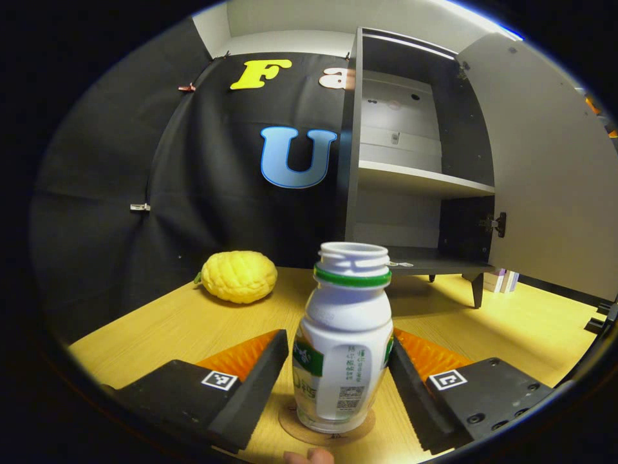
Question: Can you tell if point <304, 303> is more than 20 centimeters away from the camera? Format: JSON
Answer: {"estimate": true}

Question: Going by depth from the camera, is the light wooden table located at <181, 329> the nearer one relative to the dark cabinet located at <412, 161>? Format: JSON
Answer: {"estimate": true}

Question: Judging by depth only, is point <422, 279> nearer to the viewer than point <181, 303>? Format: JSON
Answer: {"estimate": false}

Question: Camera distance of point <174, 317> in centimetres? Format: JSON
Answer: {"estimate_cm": 30.5}

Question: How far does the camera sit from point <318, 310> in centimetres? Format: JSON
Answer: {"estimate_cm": 9.6}

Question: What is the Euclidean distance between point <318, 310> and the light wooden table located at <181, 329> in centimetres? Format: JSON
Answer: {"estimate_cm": 32.8}

